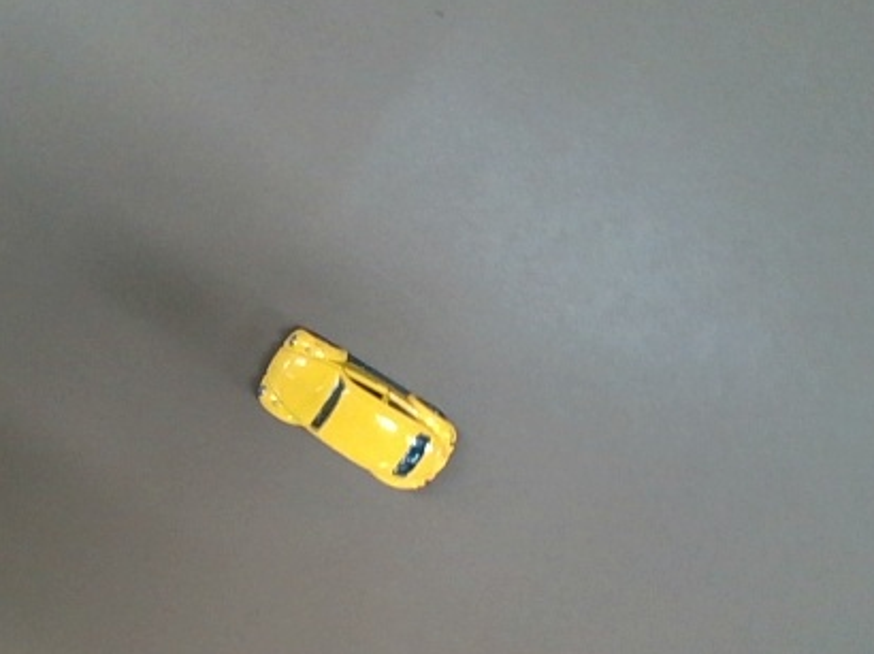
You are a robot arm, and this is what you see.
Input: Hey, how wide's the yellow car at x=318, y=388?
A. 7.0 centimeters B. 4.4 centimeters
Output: B. 4.4 centimeters
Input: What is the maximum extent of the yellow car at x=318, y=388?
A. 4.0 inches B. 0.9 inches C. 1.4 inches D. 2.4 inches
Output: A. 4.0 inches
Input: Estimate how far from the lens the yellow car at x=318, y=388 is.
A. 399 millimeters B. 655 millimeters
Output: A. 399 millimeters
